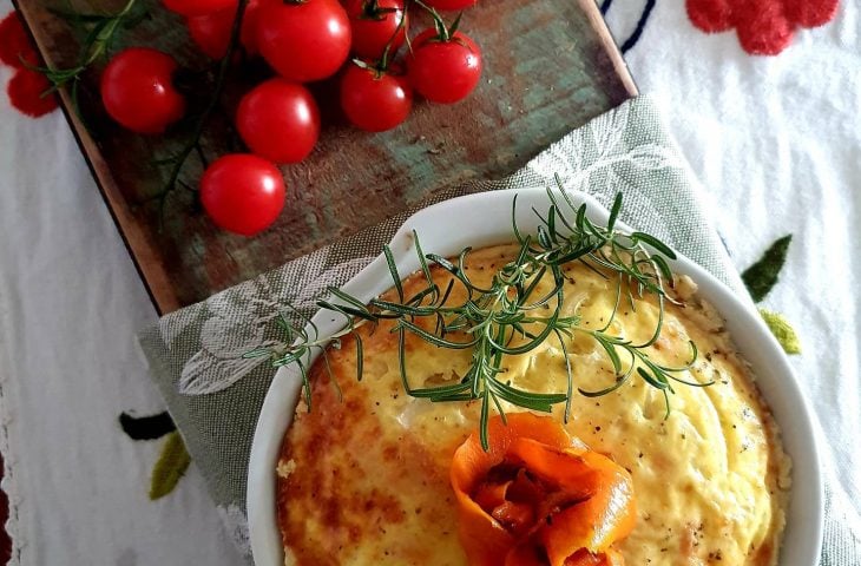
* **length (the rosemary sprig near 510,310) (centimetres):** 12.3
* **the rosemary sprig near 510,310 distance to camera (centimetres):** 37.0
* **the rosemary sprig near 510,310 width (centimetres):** 6.0
